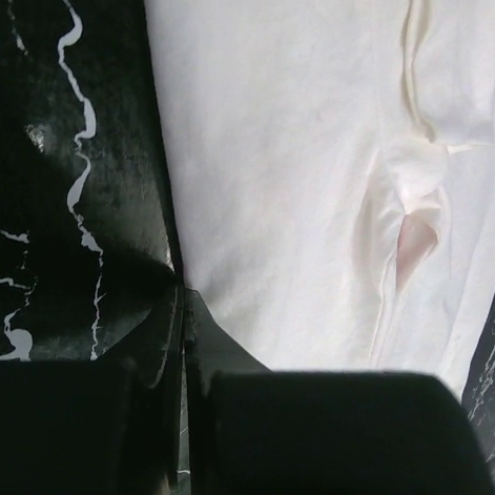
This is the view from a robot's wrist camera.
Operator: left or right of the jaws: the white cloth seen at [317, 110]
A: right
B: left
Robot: A
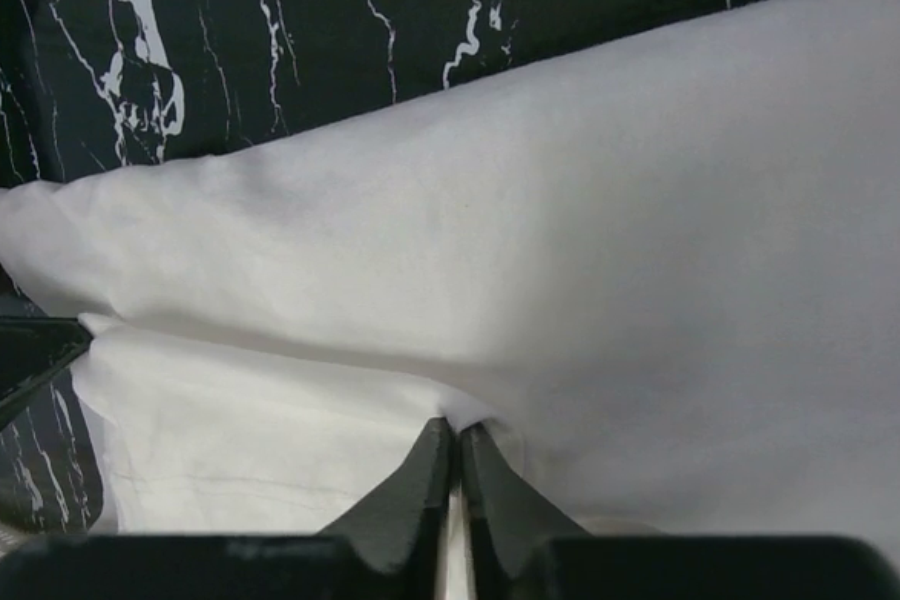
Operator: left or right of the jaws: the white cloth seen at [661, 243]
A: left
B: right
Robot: B
